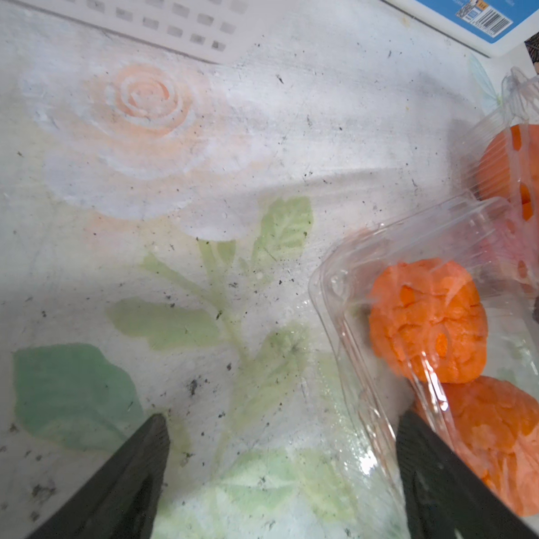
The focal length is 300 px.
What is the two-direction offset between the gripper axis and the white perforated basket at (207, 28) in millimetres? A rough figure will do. left: 36 mm, then up: 114 mm
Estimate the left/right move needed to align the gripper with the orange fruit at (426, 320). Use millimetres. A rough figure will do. right: 70 mm
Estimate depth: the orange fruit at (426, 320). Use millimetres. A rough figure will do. 151 mm
